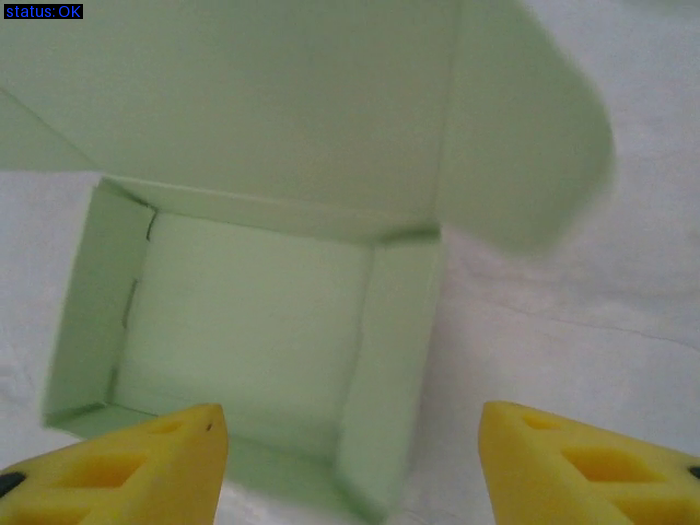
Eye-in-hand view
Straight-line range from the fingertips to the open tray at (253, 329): 4.8 inches.
